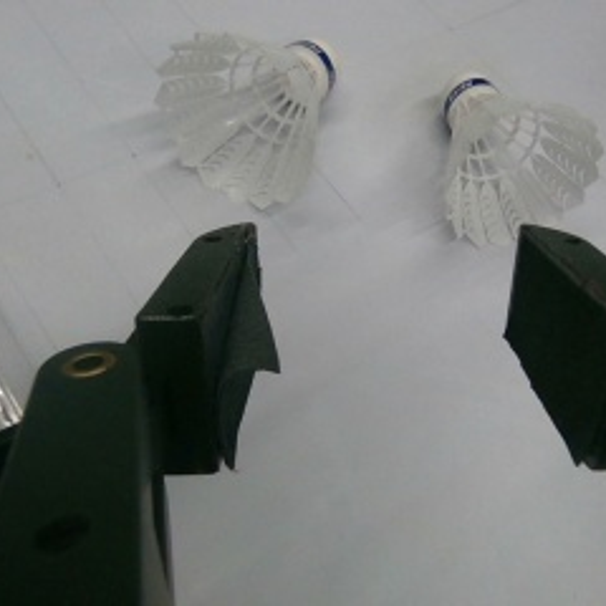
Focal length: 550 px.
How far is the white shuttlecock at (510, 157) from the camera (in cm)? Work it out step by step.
Physical span ~ 5.7 cm
Edge pixels: (449, 160), (598, 155)
Apparent span = sqrt((598 - 449)**2 + (160 - 155)**2) = 149 px
Distance from the camera = focal length * physical span / apparent span = 550 * 5.7 / 149 = 21.0 cm
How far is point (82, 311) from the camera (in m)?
0.185
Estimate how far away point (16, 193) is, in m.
0.200
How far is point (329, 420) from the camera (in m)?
0.186
